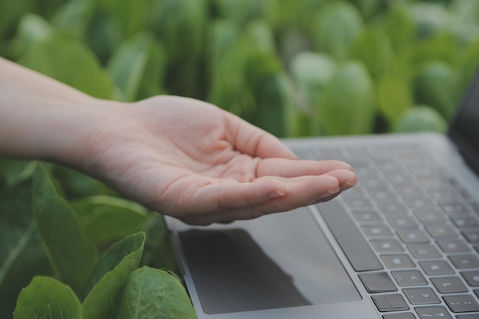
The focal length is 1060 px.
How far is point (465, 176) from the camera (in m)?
0.66
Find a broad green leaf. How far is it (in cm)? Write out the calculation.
Pixel: (61, 234)
Edge pixels: (37, 168), (84, 286)
Span in the image = √((84 − 37)² + (286 − 168)²) = 127 px
Actual span ≈ 6.6 cm
Distance from the camera = focal length × actual span / span in the image = 1060 × 6.6 / 127 = 55.1 cm
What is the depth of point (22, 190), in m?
0.61
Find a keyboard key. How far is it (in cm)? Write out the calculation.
Pixel: (349, 237)
Edge pixels: (324, 203), (372, 269)
Span in the image = √((372 − 324)² + (269 − 203)²) = 82 px
Actual span ≈ 4.4 cm
Distance from the camera = focal length × actual span / span in the image = 1060 × 4.4 / 82 = 56.9 cm
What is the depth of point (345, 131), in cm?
73.3
